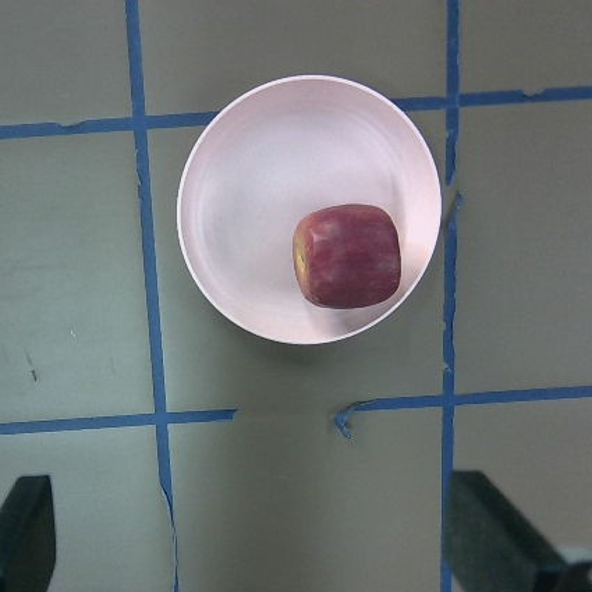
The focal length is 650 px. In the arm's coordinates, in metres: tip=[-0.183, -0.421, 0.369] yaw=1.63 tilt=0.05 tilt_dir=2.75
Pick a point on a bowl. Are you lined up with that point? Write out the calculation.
Bowl: pixel (308, 142)
Where the gripper would land: (217, 310)
Gap right in the image ≈ 0.071 m
Gap up in the image ≈ 0.124 m
Image right, in the arm's axes = (cos(yaw), sin(yaw)) = (cos(1.63), sin(1.63)) = (-0.059, 0.998)
Image up, in the arm's axes = (-sin(yaw), cos(yaw)) = (-0.998, -0.059)
Move = gap right × image right + gap up × image up = 0.071 × (-0.059, 0.998) + 0.124 × (-0.998, -0.059) = (-0.128, 0.064) m
Goal = tip + move = (-0.183, -0.421) + (-0.128, 0.064) = (-0.311, -0.357) m
Distance to move = √((-0.128)² + 0.064²) = 0.143 m
Lined up (within 0.02 m)? 0.143 ≥ 0.02, so no
